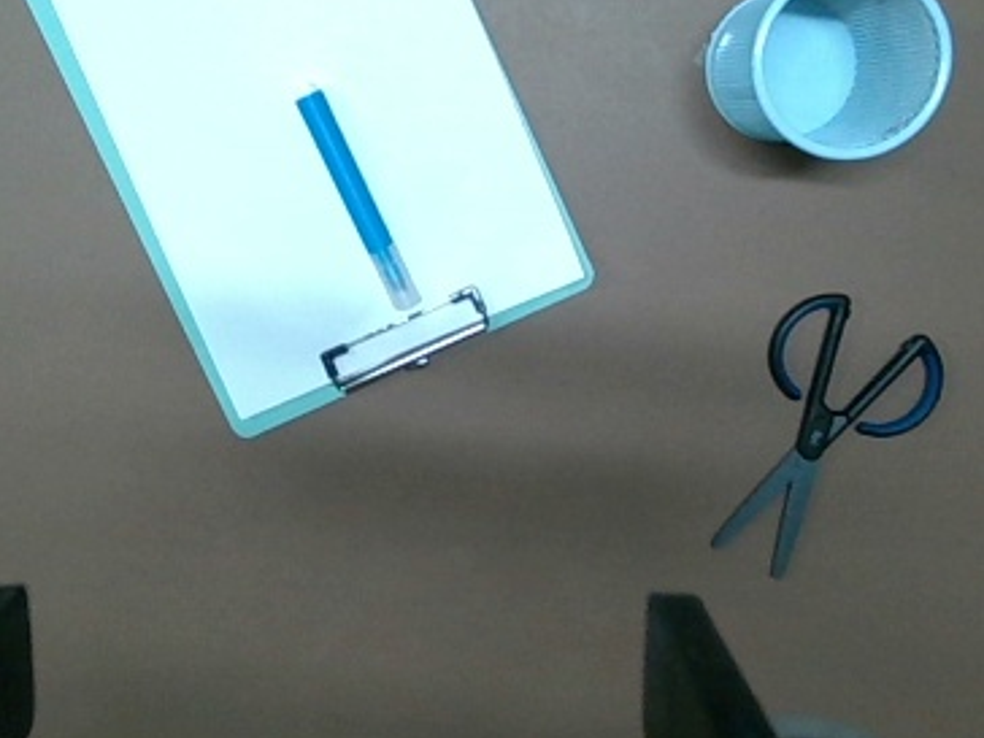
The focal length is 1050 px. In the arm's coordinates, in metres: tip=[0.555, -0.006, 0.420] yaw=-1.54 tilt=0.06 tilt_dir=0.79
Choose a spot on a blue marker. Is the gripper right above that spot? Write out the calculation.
Blue marker: pixel (317, 112)
Where the gripper would land: (421, 291)
Error right in the image ~ -0.055 m
Error up in the image ~ 0.099 m
Image right, in the arm's axes = (cos(yaw), sin(yaw)) = (cos(-1.54), sin(-1.54)) = (0.031, -1.000)
Image up, in the arm's axes = (-sin(yaw), cos(yaw)) = (1.000, 0.031)
Move = error right * image right + error up * image up = -0.055 * (0.031, -1.000) + 0.099 * (1.000, 0.031) = (0.097, 0.058) m
Goal = tip + move = (0.555, -0.006) + (0.097, 0.058) = (0.652, 0.052) m
Distance to move = sqrt(0.097**2 + 0.058**2) = 0.113 m
Lined up (within 0.02 m)? 0.113 >= 0.02, so no
